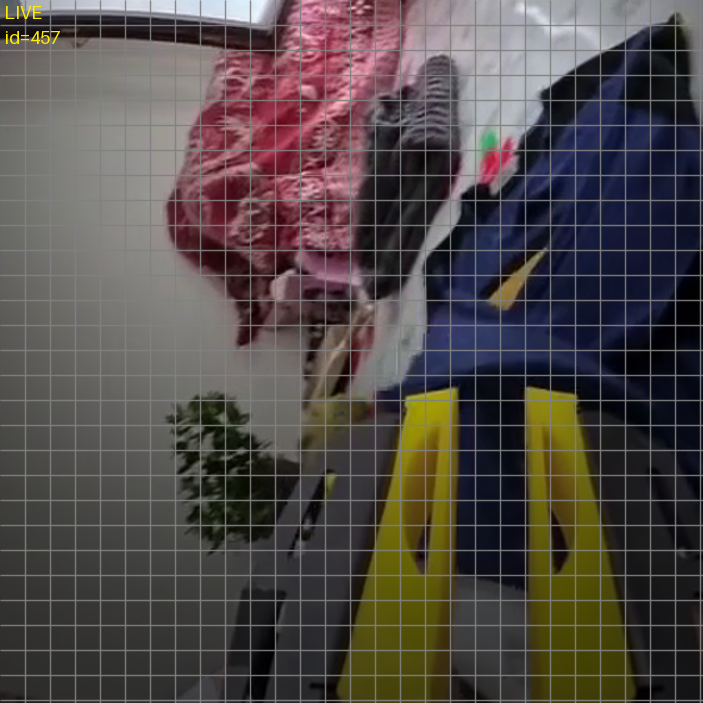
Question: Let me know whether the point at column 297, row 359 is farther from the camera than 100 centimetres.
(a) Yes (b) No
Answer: (a) Yes

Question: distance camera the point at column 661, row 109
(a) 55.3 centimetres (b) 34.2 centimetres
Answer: (b) 34.2 centimetres

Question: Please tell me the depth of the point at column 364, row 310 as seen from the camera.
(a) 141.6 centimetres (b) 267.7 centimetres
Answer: (a) 141.6 centimetres

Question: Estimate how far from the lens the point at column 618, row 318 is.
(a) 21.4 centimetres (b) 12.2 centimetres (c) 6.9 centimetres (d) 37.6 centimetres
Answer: (d) 37.6 centimetres

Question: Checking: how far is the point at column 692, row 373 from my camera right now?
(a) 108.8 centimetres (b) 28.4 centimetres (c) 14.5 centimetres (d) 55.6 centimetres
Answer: (b) 28.4 centimetres

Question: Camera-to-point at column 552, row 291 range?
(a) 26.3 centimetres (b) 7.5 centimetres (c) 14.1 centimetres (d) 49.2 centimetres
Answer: (d) 49.2 centimetres

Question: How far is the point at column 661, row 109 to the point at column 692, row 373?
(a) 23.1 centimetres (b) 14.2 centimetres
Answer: (a) 23.1 centimetres

